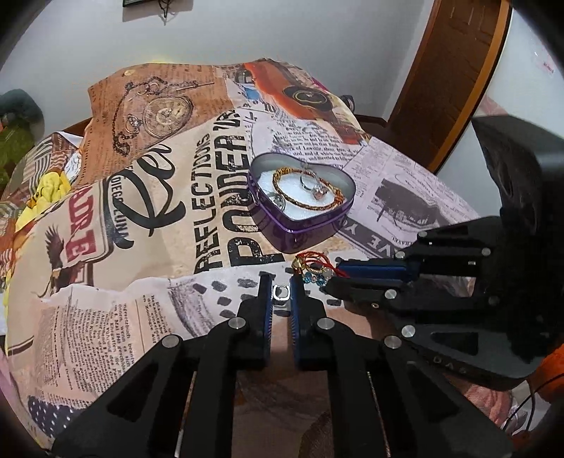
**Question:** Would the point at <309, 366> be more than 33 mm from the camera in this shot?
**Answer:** yes

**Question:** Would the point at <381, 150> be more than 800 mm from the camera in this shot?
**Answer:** no

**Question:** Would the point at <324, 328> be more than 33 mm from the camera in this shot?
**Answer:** yes

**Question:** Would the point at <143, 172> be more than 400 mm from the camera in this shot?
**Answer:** no

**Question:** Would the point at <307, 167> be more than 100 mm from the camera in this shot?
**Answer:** yes

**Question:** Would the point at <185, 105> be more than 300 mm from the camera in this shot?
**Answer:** yes

